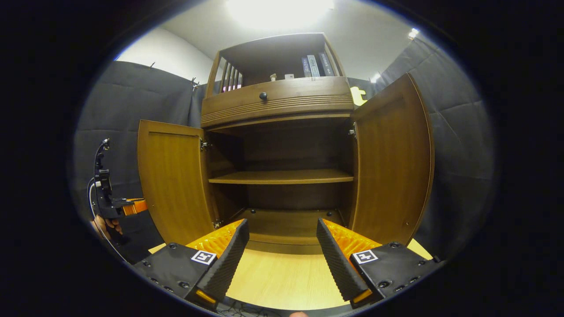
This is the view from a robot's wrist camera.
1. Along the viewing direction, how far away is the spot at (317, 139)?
28.1 inches
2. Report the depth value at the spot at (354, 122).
14.1 inches
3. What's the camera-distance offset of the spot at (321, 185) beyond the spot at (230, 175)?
4.9 inches
